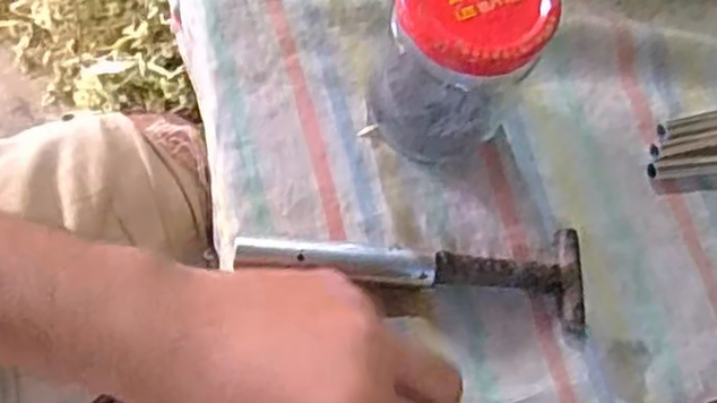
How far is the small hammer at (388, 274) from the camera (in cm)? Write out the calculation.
Opposite edges: (233, 267), (583, 269)
True size parallel to the image plane ≈ 15.8 cm
Apparent size = √((583 - 233)² + (269 - 267)²) = 350 px
Focal length ≈ 800 px
Distance = focal length × true size / apparent size = 800 × 15.8 / 350 = 36.1 cm
